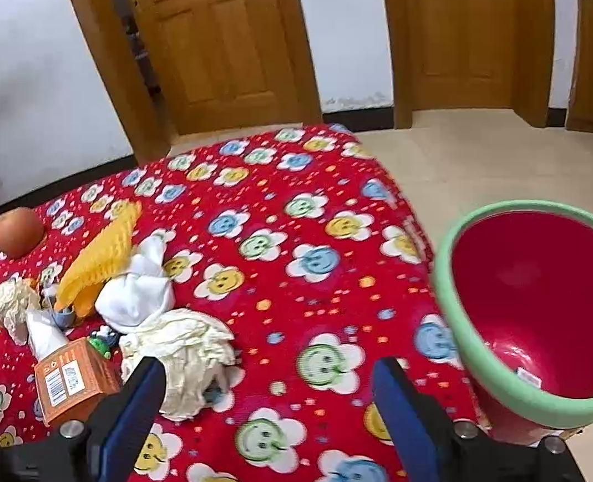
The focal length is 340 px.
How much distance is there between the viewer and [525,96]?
5.006ft

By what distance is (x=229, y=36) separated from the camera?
4.856 ft

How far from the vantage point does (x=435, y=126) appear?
1577 millimetres

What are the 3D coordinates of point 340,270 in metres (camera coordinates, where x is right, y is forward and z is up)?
(0.032, 0.247, -0.021)

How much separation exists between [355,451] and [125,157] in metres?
1.845

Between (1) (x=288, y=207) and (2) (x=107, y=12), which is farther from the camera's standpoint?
(2) (x=107, y=12)

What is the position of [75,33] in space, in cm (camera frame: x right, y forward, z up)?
(-98.9, 112.0, 100.9)

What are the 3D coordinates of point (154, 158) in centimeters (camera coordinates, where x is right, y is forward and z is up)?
(-75.3, 168.8, 45.6)

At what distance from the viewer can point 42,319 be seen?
22.0cm

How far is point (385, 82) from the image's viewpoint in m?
1.441

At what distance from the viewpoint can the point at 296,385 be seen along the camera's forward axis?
187 mm

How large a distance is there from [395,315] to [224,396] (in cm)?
11.9

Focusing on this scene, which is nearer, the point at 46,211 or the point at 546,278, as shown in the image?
the point at 546,278

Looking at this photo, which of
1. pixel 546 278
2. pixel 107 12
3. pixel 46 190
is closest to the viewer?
pixel 546 278

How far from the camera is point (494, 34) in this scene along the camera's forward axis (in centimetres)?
139.6

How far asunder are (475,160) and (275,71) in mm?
1039

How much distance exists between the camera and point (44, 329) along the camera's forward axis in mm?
211

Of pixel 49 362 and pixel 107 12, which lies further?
pixel 107 12

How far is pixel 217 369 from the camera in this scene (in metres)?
0.183

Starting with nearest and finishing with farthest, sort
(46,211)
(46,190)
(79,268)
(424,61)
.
(79,268)
(46,211)
(424,61)
(46,190)

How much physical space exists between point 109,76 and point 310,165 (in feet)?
4.864

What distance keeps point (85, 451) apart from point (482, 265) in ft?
1.309

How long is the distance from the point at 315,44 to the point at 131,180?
48.09 inches
